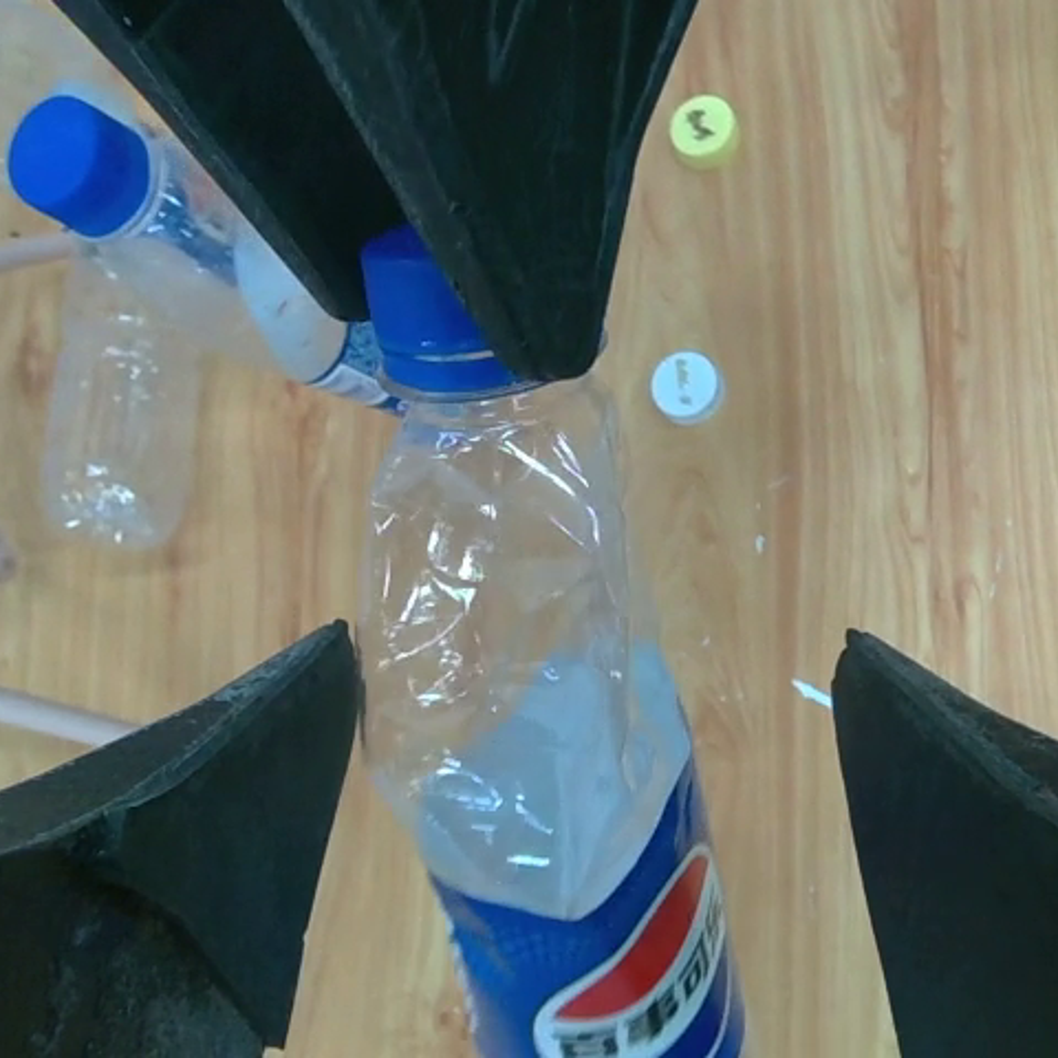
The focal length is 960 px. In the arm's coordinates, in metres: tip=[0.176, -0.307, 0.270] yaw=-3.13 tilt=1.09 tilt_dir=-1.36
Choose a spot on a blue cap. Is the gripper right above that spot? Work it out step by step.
Blue cap: at (76, 148)
Going straight down, the gripper lands at: (594, 649)
Gap right in the picture ~ -0.143 m
Gap up in the picture ~ 0.124 m
Picture right, in the arm's axes = (cos(yaw), sin(yaw)) = (cos(-3.13), sin(-3.13)) = (-1.000, -0.012)
Picture up, in the arm's axes = (-sin(yaw), cos(yaw)) = (0.012, -1.000)
Move = gap right * picture right + gap up * picture up = -0.143 * (-1.000, -0.012) + 0.124 * (0.012, -1.000) = (0.144, -0.122) m
Target = tip + move = (0.176, -0.307) + (0.144, -0.122) = (0.320, -0.429) m
Distance to move = sqrt(0.144**2 + (-0.122)**2) = 0.189 m
Lined up (within 0.02 m)? 0.189 >= 0.02, so no
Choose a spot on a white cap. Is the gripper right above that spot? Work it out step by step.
White cap: at (686, 380)
Going straight down, the gripper lands at: (594, 649)
Gap right in the picture ~ -0.050 m (as if seen from straight overhead; perspective puts the point's pixel right of the landing spot)
Gap up in the picture ~ 0.126 m
Picture right, in the arm's axes = (cos(yaw), sin(yaw)) = (cos(-3.13), sin(-3.13)) = (-1.000, -0.012)
Picture up, in the arm's axes = (-sin(yaw), cos(yaw)) = (0.012, -1.000)
Move = gap right * picture right + gap up * picture up = -0.050 * (-1.000, -0.012) + 0.126 * (0.012, -1.000) = (0.052, -0.125) m
Target = tip + move = (0.176, -0.307) + (0.052, -0.125) = (0.228, -0.432) m
Distance to move = sqrt(0.052**2 + (-0.125)**2) = 0.135 m
Lined up (within 0.02 m)? 0.135 >= 0.02, so no
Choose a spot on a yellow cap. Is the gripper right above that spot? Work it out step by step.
Yellow cap: at (706, 133)
Going straight down, the gripper lands at: (594, 649)
Gap right in the picture ~ -0.039 m (as if seen from straight overhead; perspective puts the point's pixel right of the landing spot)
Gap up in the picture ~ 0.237 m
Picture right, in the arm's axes = (cos(yaw), sin(yaw)) = (cos(-3.13), sin(-3.13)) = (-1.000, -0.012)
Picture up, in the arm's axes = (-sin(yaw), cos(yaw)) = (0.012, -1.000)
Move = gap right * picture right + gap up * picture up = -0.039 * (-1.000, -0.012) + 0.237 * (0.012, -1.000) = (0.042, -0.237) m
Target = tip + move = (0.176, -0.307) + (0.042, -0.237) = (0.218, -0.544) m
Distance to move = sqrt(0.042**2 + (-0.237)**2) = 0.241 m
Lined up (within 0.02 m)? 0.241 >= 0.02, so no
